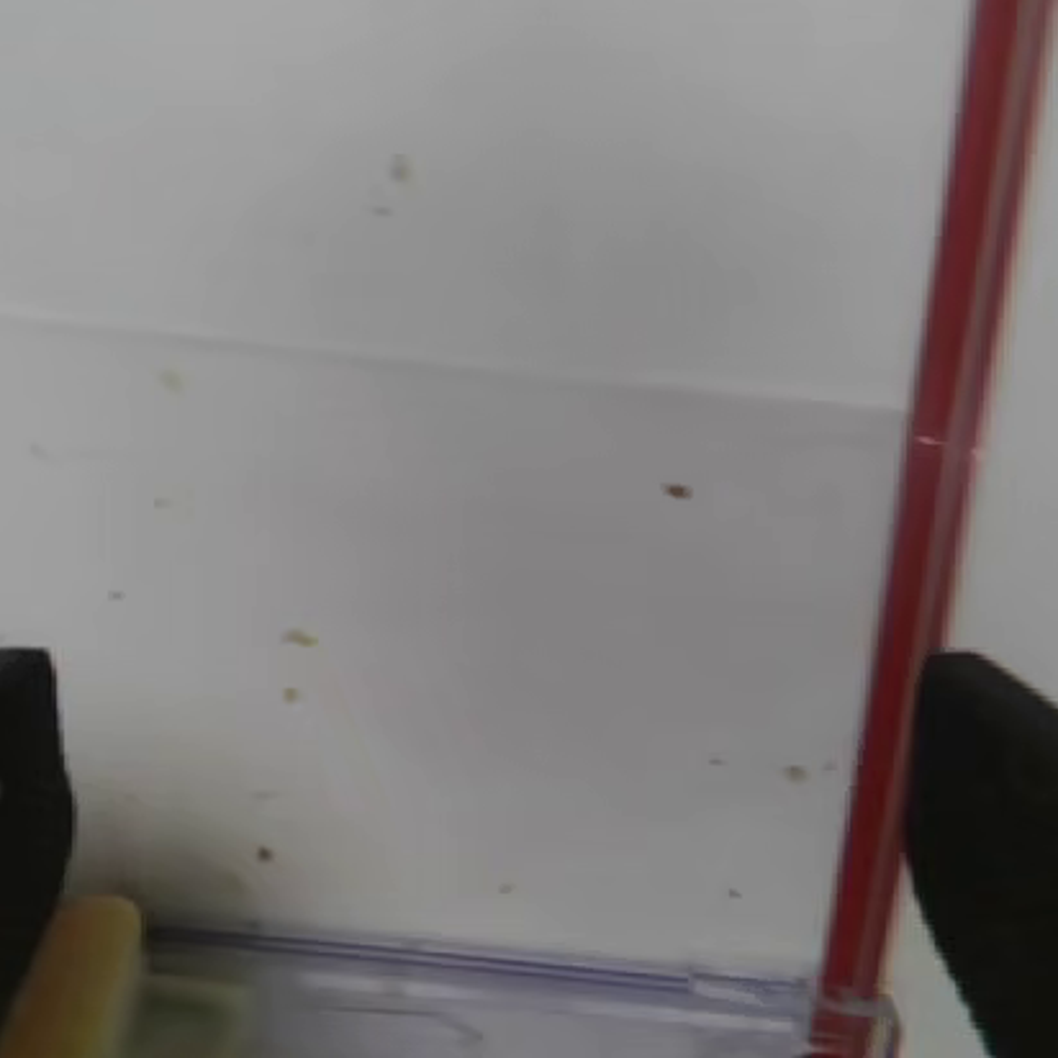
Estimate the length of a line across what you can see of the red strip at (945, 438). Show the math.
Real size ≈ 1.0 cm
Edge pixels: (910, 433), (976, 443)
Size in pixels = √((976 − 910)² + (443 − 433)²) = 67 px
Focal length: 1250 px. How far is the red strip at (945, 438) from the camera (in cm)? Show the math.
Depth = focal length × real size / size in pixels = 1250 × 1.0 / 67 = 18.7 cm
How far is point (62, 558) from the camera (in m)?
0.211
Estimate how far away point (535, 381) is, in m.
0.196
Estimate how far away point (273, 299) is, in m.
0.194
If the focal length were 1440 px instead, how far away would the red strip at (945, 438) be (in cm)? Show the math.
Depth = focal length × real size / size in pixels = 1440 × 1.0 / 67 = 21.5 cm
